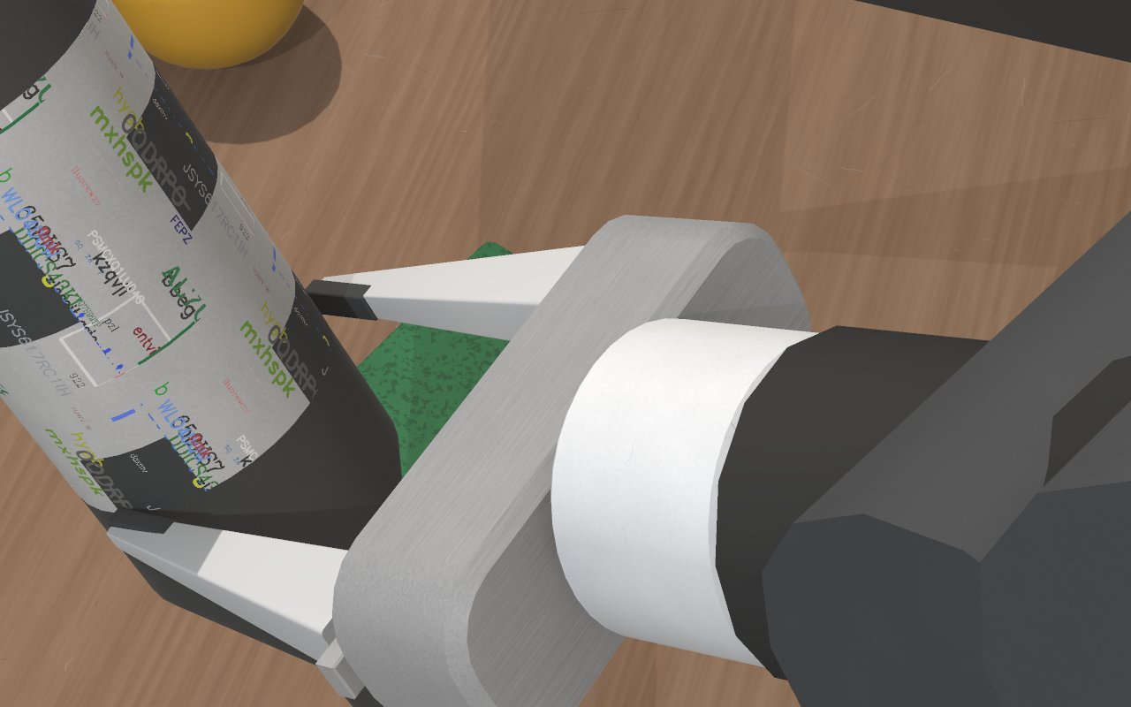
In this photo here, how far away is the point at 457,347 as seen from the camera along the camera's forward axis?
0.85 meters

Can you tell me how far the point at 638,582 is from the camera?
1.601 ft

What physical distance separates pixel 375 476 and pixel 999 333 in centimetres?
21.9

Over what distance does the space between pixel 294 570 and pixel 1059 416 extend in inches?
7.88

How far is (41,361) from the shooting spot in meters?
0.57

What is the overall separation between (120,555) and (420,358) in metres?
0.12

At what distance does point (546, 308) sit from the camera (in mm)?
545

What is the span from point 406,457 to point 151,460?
0.770 feet

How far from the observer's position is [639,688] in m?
0.81

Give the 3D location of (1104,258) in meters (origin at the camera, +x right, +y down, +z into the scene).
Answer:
(0.098, -0.017, 0.451)

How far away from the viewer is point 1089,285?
0.44 m

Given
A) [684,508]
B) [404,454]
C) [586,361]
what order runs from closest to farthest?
[684,508]
[586,361]
[404,454]

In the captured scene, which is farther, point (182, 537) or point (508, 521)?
point (182, 537)

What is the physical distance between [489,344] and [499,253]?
0.136 ft

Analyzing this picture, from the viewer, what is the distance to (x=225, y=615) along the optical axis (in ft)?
2.05

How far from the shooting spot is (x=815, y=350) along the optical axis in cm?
47.3

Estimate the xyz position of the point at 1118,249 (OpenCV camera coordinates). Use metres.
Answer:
(0.101, -0.019, 0.451)

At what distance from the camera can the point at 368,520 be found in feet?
2.04

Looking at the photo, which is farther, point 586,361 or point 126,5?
point 126,5

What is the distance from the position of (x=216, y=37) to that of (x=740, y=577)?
1.726ft

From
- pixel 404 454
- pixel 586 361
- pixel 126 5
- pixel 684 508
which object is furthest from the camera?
pixel 126 5

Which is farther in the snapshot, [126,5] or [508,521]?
[126,5]

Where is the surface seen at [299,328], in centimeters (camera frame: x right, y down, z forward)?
(-6.5, -0.6, 60.4)
